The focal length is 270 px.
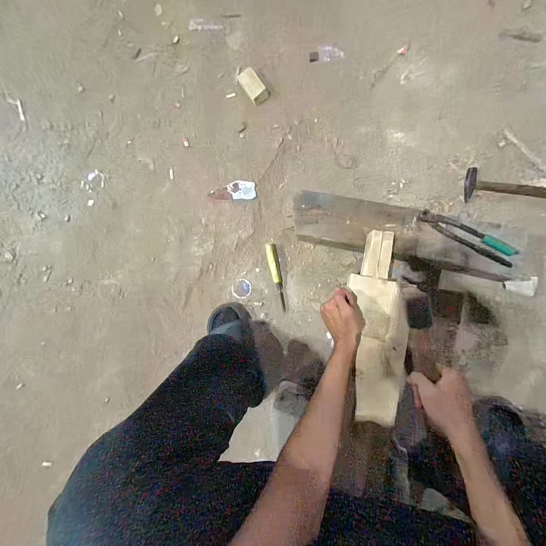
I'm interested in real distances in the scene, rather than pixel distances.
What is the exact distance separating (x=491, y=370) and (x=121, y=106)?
1.287m

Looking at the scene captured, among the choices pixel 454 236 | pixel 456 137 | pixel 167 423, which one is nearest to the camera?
pixel 167 423

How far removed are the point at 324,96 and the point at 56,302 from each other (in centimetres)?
97.4

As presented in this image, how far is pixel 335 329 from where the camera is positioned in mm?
511

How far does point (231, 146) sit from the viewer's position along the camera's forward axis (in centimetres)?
78.5

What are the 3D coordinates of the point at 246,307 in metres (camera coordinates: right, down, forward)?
(-0.071, 0.097, 0.730)

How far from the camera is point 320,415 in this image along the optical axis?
411mm

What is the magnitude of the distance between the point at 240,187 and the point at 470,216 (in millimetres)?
615

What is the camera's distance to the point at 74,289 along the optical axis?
80.3 centimetres

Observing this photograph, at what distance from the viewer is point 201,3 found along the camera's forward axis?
865mm

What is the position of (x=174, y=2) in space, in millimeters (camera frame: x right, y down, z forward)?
(-320, -882, 886)

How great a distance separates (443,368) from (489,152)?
0.611 metres

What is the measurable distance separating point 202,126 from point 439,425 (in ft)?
2.991

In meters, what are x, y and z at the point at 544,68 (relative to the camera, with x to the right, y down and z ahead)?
(0.730, -0.548, 0.709)

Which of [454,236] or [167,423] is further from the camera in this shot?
[454,236]

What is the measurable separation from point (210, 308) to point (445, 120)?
82.1 centimetres

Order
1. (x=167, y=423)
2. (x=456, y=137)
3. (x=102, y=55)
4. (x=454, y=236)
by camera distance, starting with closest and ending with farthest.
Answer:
(x=167, y=423) → (x=454, y=236) → (x=456, y=137) → (x=102, y=55)

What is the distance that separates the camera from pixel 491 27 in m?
0.743

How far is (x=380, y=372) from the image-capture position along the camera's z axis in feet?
1.787

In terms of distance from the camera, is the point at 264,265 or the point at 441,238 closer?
the point at 441,238

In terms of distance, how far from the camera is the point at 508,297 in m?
0.621

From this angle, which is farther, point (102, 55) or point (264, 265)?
point (102, 55)

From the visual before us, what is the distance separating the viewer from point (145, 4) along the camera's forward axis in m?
0.894
